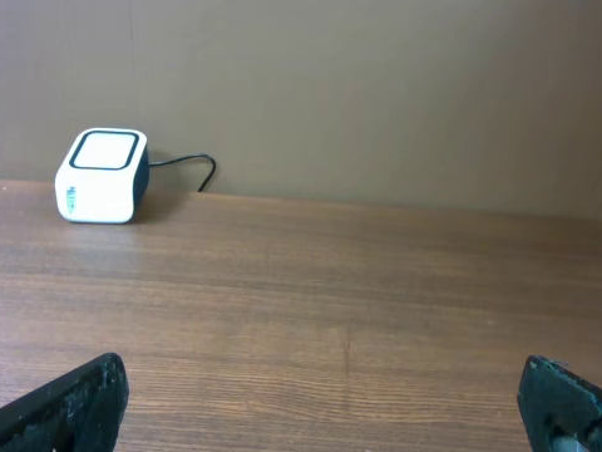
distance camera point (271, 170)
around 0.631 meters
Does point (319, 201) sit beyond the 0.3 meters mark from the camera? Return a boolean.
true
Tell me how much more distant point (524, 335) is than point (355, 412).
around 0.089 meters
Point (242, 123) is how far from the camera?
around 0.602 meters
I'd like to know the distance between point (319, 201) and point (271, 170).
around 0.088 meters
